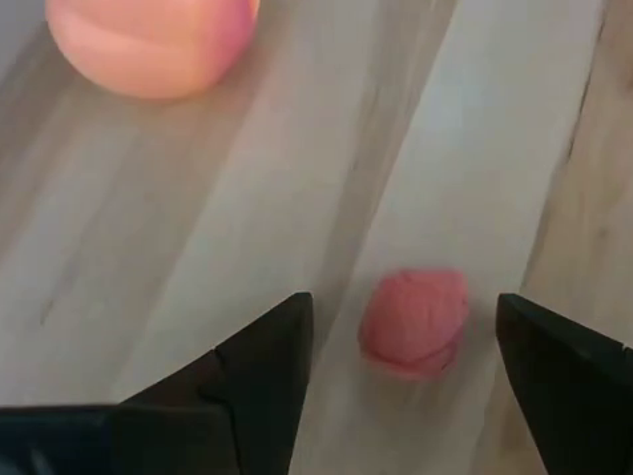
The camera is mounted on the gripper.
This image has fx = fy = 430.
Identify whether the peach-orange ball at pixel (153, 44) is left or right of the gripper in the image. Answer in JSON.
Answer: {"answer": "left"}
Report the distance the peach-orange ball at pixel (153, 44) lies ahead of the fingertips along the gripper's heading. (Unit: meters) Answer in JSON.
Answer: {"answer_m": 0.018}
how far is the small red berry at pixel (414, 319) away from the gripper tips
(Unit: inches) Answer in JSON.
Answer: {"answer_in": 0.3}
